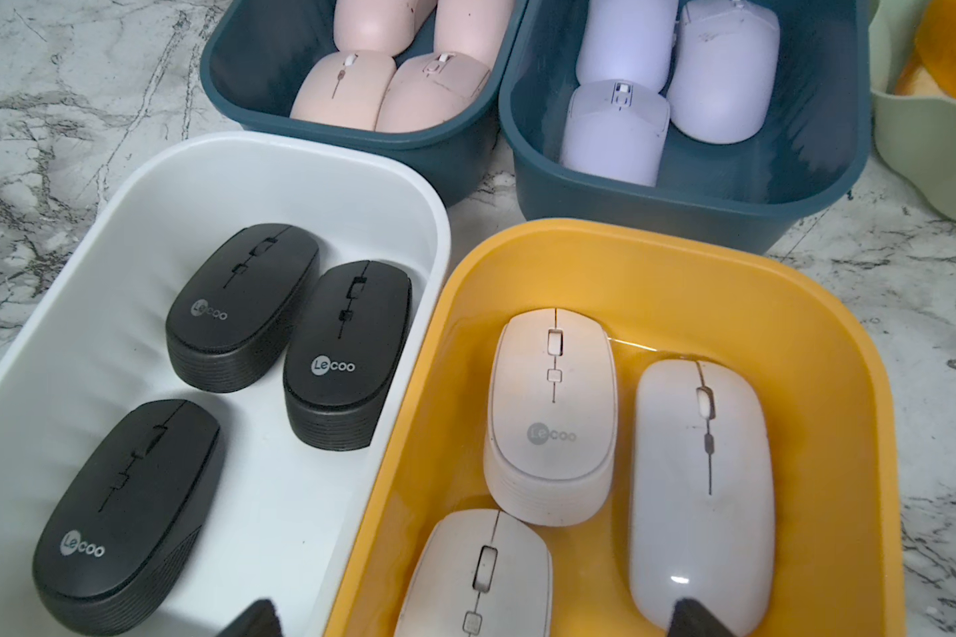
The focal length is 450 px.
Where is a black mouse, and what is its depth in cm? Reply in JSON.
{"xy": [119, 537], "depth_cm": 18.8}
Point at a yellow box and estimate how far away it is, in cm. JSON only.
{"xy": [675, 296], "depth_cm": 20.1}
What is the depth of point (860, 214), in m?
0.26
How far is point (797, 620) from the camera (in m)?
0.17
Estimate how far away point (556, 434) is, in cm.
19.0
